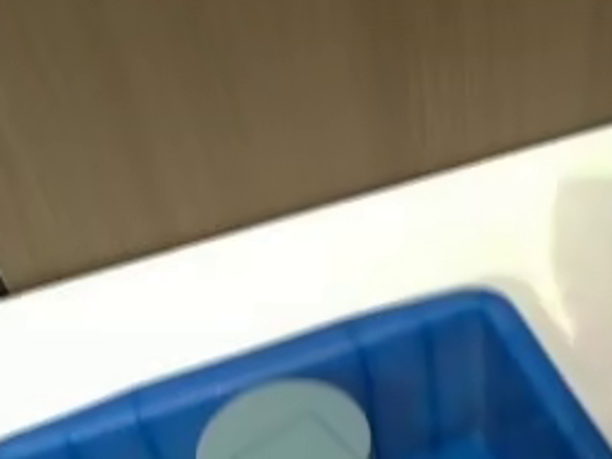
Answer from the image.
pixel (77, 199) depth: 446 millimetres
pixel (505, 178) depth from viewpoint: 484 millimetres
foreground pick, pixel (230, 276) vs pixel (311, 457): Pixel (311, 457)
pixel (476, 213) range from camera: 464 millimetres
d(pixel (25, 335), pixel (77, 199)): 66 millimetres
